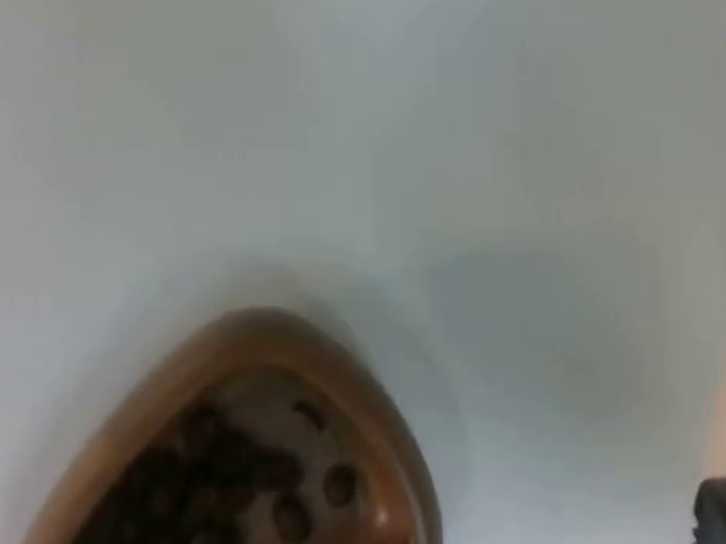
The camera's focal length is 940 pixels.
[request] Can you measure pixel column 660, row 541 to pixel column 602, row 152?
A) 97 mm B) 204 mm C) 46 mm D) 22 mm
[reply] A) 97 mm
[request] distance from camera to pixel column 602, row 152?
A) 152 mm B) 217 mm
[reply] B) 217 mm
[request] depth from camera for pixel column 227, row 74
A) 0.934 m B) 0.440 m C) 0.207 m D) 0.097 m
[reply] C) 0.207 m
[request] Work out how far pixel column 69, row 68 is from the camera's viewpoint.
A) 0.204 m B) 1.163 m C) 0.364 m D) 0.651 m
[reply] A) 0.204 m
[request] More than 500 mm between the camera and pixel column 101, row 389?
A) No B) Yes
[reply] A) No
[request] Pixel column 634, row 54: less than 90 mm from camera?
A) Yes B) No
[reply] B) No
